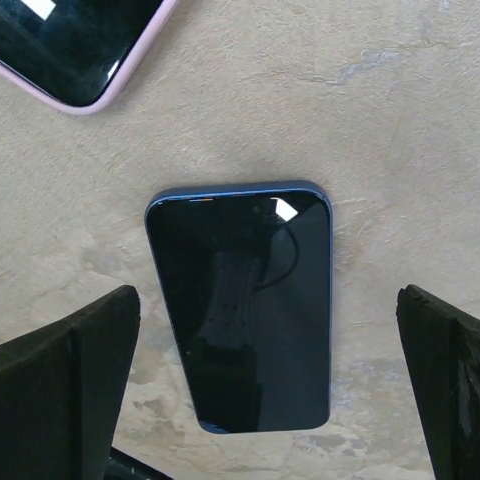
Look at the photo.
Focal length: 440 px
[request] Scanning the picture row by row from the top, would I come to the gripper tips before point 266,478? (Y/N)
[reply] Y
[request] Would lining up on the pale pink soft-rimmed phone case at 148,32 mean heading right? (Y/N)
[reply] N
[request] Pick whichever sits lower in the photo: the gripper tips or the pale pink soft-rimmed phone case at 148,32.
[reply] the gripper tips
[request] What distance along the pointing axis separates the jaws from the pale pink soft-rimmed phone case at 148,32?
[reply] 47 millimetres
